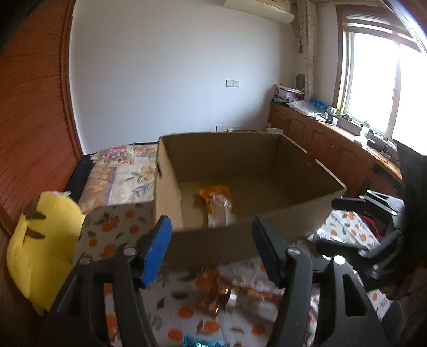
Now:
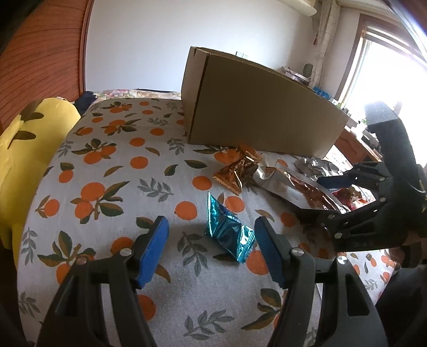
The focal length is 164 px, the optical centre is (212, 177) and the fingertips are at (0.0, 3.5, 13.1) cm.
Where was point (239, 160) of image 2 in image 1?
[216, 285]
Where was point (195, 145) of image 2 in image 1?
[178, 272]
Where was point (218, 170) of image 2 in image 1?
[198, 297]
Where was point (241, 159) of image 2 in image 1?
[217, 284]
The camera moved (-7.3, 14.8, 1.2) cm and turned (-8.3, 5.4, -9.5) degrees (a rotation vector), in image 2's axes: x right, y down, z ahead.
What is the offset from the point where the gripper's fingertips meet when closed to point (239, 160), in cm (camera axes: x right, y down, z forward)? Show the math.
Same point in image 1: (216, 285)
Lens distortion: too large to triangulate
Estimated depth ≈ 18.9 cm
Right of the camera = (x - centre x) · depth / focal length = (239 - 212) · 18.9 / 164 = 3.1 cm
Down from the camera = (y - centre y) · depth / focal length = (160 - 177) · 18.9 / 164 = -2.0 cm
From the fingertips = (right, down, depth) - fingertips = (3.1, -2.0, 18.9) - (0.0, 3.5, 13.1) = (3.1, -5.5, 5.8) cm
Between the fingers? no
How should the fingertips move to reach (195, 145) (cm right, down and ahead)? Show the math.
Same point in image 1: (178, 272)
Lens distortion: too large to triangulate
Estimated depth ≈ 22.2 cm
Right of the camera = (x - centre x) · depth / focal length = (195 - 212) · 22.2 / 164 = -2.3 cm
Down from the camera = (y - centre y) · depth / focal length = (145 - 177) · 22.2 / 164 = -4.3 cm
From the fingertips = (right, down, depth) - fingertips = (-2.3, -4.3, 22.2) - (0.0, 3.5, 13.1) = (-2.3, -7.8, 9.1) cm
Between the fingers? no
